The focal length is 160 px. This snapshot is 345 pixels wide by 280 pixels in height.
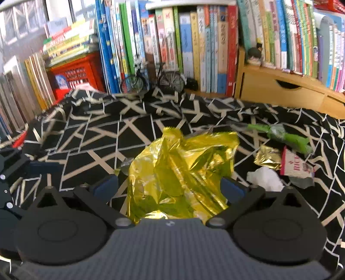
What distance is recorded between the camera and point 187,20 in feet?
1.016

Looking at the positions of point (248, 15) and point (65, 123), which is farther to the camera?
point (65, 123)

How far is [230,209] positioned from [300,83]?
382 millimetres

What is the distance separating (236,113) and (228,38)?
0.558 ft

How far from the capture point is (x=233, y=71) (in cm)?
32.5

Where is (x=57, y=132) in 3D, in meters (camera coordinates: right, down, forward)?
(-0.282, -0.013, 0.327)

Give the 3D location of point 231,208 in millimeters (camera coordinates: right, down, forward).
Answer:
(27, 32, 64)

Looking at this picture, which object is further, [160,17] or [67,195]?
[160,17]

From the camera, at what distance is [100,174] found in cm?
24.0

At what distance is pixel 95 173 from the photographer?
0.241 meters

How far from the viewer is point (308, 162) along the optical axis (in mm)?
213

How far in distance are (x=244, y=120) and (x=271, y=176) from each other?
14.7 cm

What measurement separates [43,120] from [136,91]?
249mm

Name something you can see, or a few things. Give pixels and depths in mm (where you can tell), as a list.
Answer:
- model bicycle (171, 81): 385 mm
- red-and-white packet (295, 166): 187 mm
- crumpled white tissue (265, 179): 186 mm
- big crumpled gold foil wrapper (181, 172)
- red crate (76, 71): 392 mm
- green plastic wrapper (284, 136): 233 mm

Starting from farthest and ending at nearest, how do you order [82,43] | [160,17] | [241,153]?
[82,43] → [160,17] → [241,153]

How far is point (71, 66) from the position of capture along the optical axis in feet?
1.250

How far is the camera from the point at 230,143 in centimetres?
15.0

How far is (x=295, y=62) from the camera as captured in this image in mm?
290
